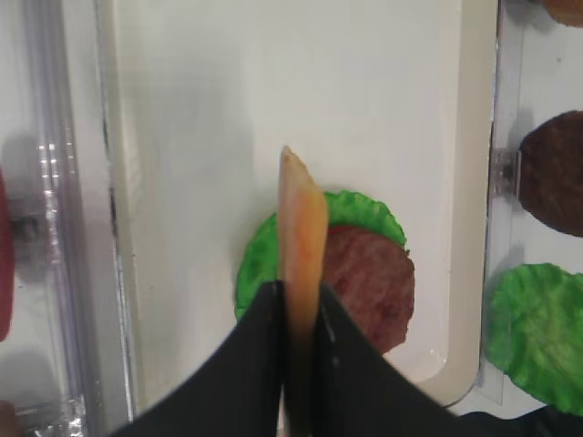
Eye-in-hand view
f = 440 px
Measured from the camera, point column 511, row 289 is 36.0cm away.
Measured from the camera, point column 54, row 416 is 24.4cm away.
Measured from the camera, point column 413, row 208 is 32.3cm away.
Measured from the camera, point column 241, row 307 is 25.7cm away.
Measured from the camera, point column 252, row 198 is 27.4cm away.
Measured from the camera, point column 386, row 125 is 30.4cm away.
